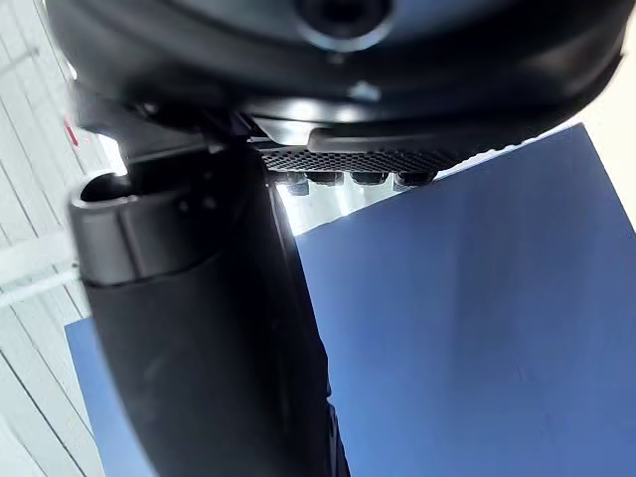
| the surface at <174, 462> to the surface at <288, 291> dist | 4 centimetres |
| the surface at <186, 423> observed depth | 5 centimetres |
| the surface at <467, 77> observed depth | 5 centimetres |
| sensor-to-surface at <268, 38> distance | 4 centimetres |
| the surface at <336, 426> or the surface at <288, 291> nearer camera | The surface at <288, 291> |
